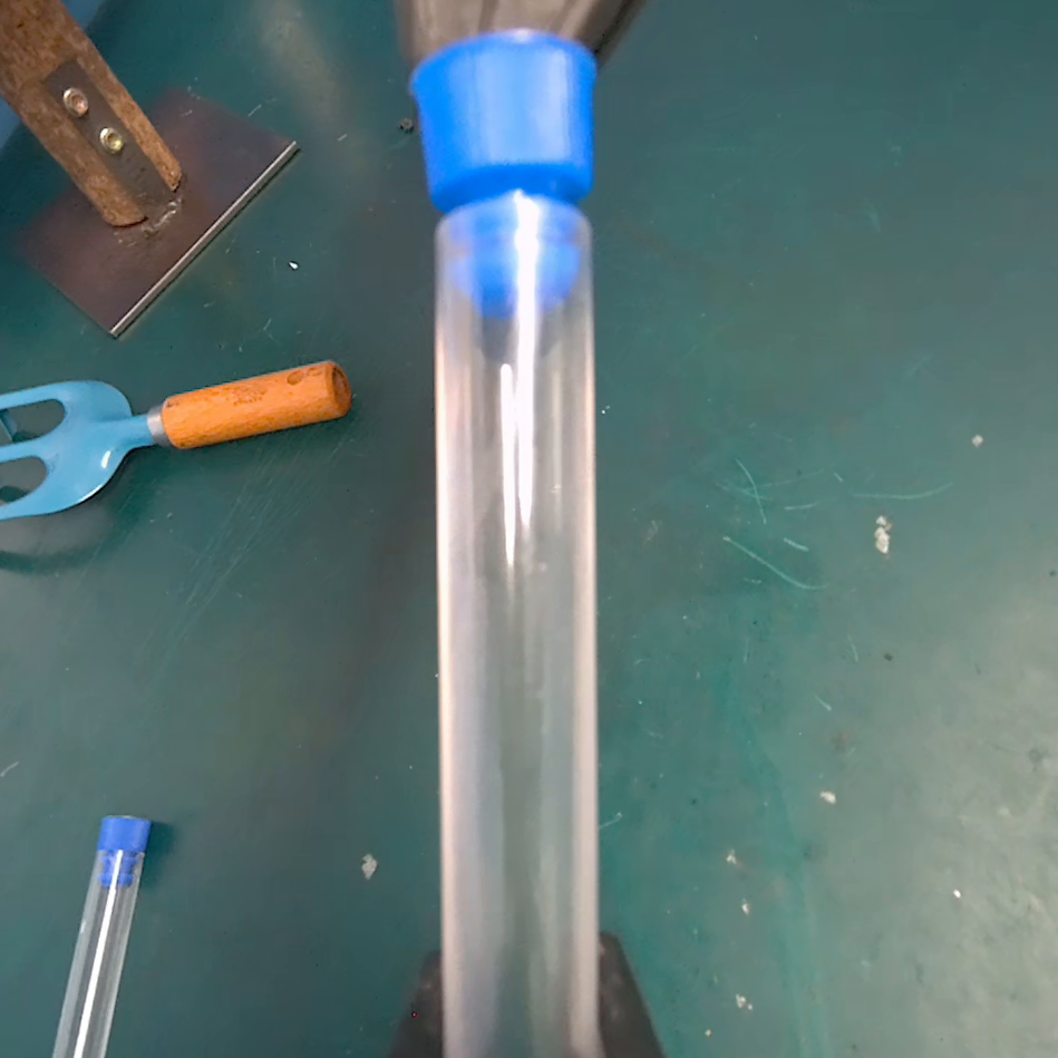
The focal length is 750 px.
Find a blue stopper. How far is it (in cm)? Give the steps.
Location: (506, 87)
Opposite edges: (421, 125), (591, 114)
Span in pixels = sqrt((591 - 421)^2 + (125 - 114)^2) = 170 px
Physical span ≈ 1.5 cm
Distance = focal length * physical span / span in pixels = 750 * 1.5 / 170 = 6.6 cm
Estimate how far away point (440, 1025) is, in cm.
6.7
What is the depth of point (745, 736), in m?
0.215
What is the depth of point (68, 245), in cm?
40.6
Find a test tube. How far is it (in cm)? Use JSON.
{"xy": [119, 853], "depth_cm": 24.9}
